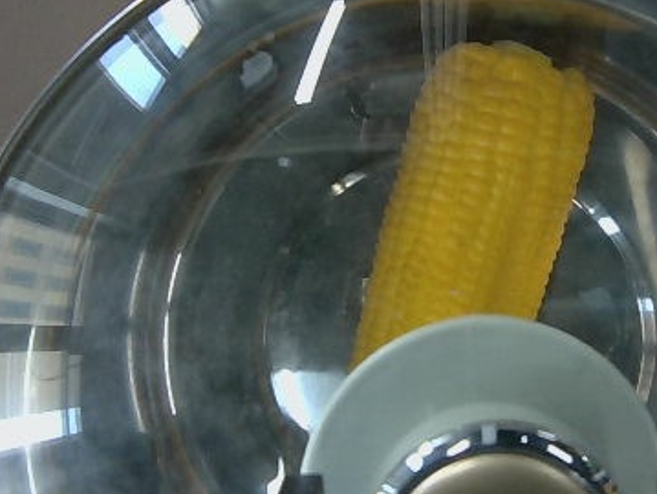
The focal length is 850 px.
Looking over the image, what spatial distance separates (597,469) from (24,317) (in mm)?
142

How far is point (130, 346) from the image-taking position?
25.0 cm

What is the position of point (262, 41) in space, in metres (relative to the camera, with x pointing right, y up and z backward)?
(-0.016, 0.051, -0.212)

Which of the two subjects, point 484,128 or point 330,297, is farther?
point 330,297

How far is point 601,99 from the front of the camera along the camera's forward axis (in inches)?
9.57

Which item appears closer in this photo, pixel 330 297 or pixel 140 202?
pixel 140 202

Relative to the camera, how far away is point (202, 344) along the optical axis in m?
0.275

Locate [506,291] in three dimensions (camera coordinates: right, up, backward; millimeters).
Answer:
(49, -12, -229)

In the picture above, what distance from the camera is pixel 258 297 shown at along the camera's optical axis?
29.0 cm

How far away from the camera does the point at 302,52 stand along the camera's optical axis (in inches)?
8.76

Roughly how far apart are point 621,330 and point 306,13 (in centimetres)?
15.9

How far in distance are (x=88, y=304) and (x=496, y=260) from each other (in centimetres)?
10.8

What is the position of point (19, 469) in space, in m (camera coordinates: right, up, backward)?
(-0.072, -0.052, -0.214)

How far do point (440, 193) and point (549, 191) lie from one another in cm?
3.0

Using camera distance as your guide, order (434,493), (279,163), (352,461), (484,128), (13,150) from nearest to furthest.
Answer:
1. (434,493)
2. (352,461)
3. (13,150)
4. (484,128)
5. (279,163)

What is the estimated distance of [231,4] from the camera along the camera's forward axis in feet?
0.655

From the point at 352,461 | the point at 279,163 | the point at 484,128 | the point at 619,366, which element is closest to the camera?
the point at 352,461

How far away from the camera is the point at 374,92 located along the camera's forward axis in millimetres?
249

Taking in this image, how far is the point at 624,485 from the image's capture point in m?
0.147

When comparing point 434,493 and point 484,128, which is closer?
point 434,493

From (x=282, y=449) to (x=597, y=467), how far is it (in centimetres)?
17.2

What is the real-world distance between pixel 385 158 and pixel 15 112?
0.149 meters

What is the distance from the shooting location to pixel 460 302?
22.9cm
